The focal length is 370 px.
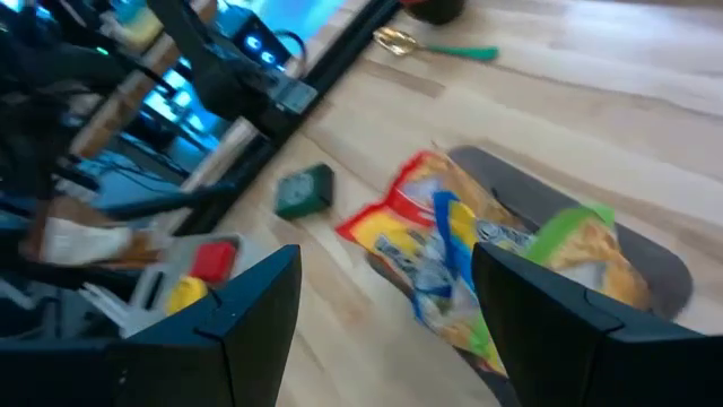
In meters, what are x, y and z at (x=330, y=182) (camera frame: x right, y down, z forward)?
(-0.039, -0.025, 0.501)

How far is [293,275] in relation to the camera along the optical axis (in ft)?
0.309

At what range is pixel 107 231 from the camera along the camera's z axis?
329 mm

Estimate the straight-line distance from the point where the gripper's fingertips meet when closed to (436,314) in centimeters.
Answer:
16.2

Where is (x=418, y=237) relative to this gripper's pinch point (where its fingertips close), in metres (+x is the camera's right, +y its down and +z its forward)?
(0.038, 0.012, 0.194)

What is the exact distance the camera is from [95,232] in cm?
32.2

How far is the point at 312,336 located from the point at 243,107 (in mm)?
347

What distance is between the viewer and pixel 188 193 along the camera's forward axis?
575 mm

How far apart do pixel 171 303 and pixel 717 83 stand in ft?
1.843

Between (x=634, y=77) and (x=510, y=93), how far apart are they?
4.59 inches

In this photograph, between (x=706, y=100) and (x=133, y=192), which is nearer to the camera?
(x=706, y=100)

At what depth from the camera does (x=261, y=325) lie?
7.4cm

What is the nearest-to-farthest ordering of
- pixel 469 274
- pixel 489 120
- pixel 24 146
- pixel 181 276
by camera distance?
pixel 469 274
pixel 24 146
pixel 489 120
pixel 181 276

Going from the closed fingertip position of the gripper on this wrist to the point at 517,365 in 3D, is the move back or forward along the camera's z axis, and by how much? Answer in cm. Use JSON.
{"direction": "back", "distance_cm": 2.6}

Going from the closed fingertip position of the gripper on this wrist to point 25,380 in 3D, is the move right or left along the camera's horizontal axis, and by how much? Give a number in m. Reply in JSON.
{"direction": "left", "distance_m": 0.043}

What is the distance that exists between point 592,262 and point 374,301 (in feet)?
0.771

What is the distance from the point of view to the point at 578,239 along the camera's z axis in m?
0.205

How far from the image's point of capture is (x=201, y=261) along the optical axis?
0.451 meters

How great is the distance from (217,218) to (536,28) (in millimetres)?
542

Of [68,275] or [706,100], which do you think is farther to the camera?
[68,275]

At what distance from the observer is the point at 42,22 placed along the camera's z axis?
0.290 m

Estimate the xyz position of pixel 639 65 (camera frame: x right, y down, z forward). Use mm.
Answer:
(274, -133, 355)

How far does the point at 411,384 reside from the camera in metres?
0.335

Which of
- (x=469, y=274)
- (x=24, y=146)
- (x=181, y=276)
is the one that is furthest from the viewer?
(x=181, y=276)

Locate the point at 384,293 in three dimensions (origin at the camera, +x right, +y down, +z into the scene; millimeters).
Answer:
(27, 99, 393)

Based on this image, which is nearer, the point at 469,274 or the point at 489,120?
the point at 469,274

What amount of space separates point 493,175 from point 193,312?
0.912 ft
